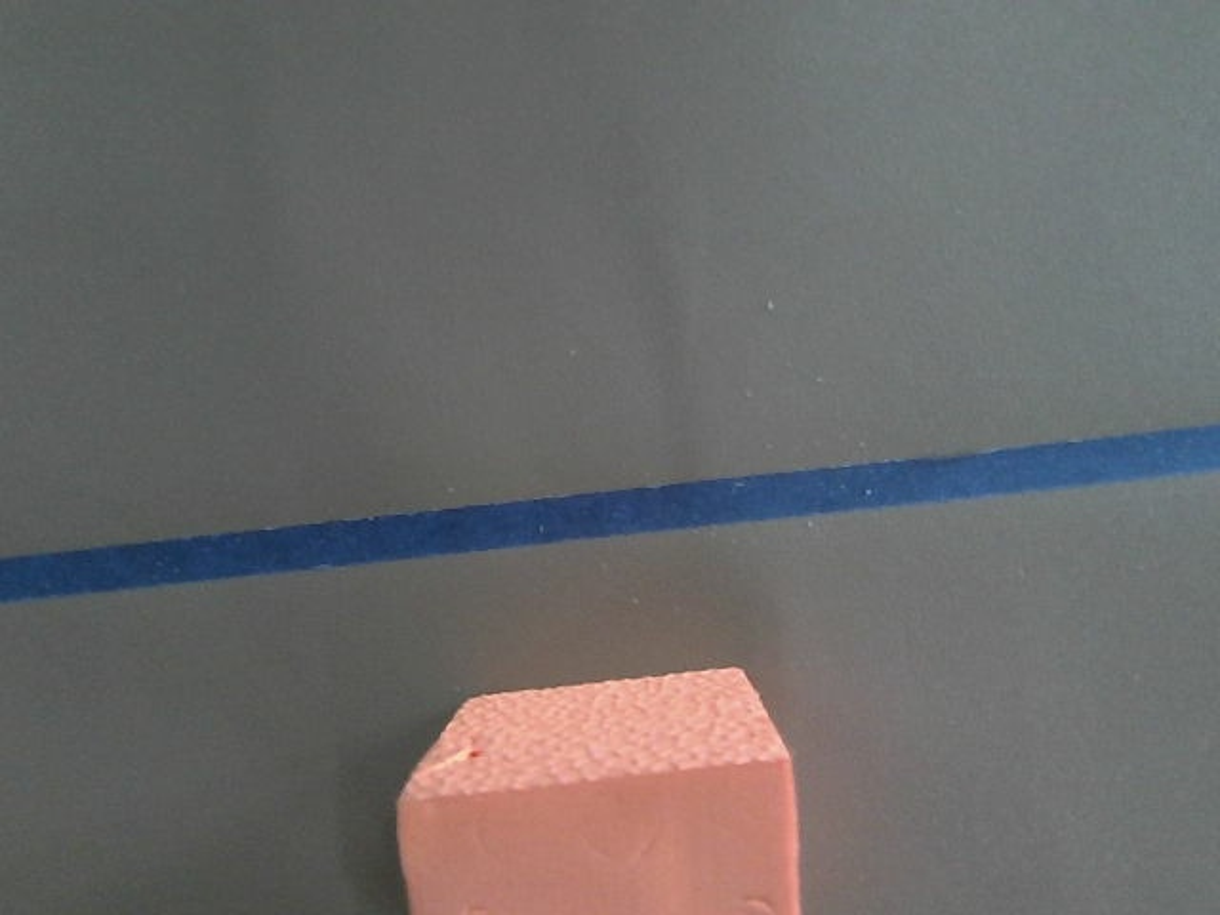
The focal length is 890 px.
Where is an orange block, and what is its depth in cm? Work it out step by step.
Location: (595, 801)
Edge pixels: (403, 792), (795, 792)
Apparent size = 795 - 403 = 392 px
Actual size ~ 5.8 cm
Depth = focal length * actual size / apparent size = 890 * 5.8 / 392 = 13.2 cm
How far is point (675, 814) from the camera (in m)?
0.13
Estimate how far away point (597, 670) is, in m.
0.19
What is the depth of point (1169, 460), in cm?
18.6
